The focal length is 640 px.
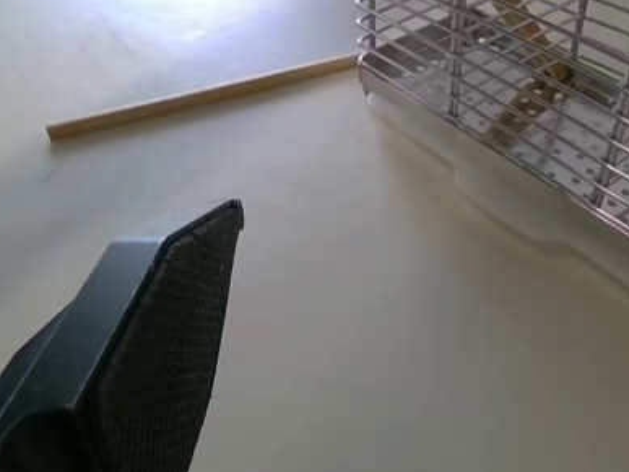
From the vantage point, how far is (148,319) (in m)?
0.071

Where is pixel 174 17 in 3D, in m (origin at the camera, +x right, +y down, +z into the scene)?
(-0.090, -0.141, 0.410)

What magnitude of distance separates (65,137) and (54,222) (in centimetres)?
6.1

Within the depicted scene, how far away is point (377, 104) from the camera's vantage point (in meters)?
0.320

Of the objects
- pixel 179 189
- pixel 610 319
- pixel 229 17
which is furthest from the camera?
pixel 229 17

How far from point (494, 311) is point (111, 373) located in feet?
0.614

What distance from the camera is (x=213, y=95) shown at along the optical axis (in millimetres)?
335

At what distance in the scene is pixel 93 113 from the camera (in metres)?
0.323

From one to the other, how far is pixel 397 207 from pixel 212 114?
116mm

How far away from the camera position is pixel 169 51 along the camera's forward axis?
379 mm

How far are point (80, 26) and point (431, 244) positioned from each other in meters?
0.281

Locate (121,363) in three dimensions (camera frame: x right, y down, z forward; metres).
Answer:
(-0.019, 0.012, 0.065)

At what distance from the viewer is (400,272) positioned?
9.73 inches

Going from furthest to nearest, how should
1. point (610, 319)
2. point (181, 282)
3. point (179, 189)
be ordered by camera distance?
1. point (179, 189)
2. point (610, 319)
3. point (181, 282)

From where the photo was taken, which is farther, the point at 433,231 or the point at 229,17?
the point at 229,17

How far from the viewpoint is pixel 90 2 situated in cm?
43.1

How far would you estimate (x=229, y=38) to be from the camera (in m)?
0.385

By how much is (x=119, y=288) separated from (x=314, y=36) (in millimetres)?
335

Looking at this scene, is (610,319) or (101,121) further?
(101,121)

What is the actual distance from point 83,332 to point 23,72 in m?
0.352

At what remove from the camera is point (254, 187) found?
0.289 m

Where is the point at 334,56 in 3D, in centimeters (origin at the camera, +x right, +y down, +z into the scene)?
(1.1, -10.4, 36.5)

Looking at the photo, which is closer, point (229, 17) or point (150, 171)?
point (150, 171)
